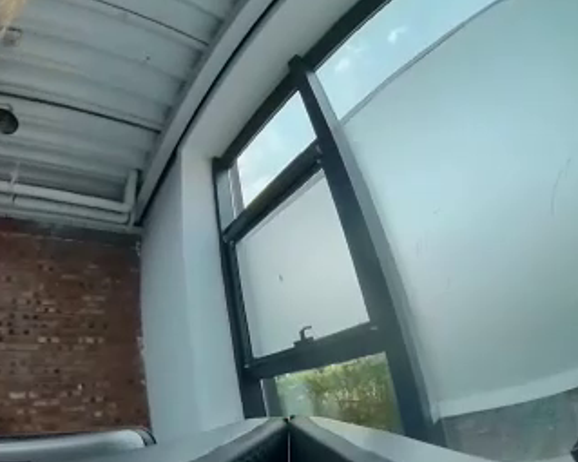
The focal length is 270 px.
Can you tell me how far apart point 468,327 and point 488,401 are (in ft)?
0.753

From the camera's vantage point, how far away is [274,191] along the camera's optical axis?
1407 millimetres

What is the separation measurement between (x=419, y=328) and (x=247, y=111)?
163.5cm

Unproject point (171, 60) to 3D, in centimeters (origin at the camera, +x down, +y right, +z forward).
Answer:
(-114.4, -76.4, 163.4)

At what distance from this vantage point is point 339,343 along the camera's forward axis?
0.943m

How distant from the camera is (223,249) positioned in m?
1.684

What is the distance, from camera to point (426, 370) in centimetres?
72.8

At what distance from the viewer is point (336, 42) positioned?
1372mm

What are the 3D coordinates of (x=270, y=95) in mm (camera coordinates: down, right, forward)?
(-872, -116, 1703)

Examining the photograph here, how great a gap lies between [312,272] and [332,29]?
4.387 feet

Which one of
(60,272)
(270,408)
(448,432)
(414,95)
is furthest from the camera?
(60,272)

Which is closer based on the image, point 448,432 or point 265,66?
point 448,432

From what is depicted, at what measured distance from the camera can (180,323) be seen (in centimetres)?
140.0

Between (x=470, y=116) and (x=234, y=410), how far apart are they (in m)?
1.635

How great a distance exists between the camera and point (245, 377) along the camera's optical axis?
131.8cm

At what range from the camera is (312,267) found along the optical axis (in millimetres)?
1170

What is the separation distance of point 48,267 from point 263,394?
6.571ft

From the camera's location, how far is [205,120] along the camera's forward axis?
5.734 ft

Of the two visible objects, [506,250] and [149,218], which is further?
[149,218]

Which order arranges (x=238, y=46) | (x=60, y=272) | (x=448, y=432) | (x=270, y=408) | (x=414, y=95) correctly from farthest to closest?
(x=60, y=272), (x=238, y=46), (x=270, y=408), (x=414, y=95), (x=448, y=432)

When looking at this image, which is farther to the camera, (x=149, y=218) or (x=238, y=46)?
(x=149, y=218)

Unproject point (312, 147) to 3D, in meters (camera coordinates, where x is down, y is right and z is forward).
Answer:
(-0.381, 0.105, 1.240)

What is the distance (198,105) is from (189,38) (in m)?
0.434
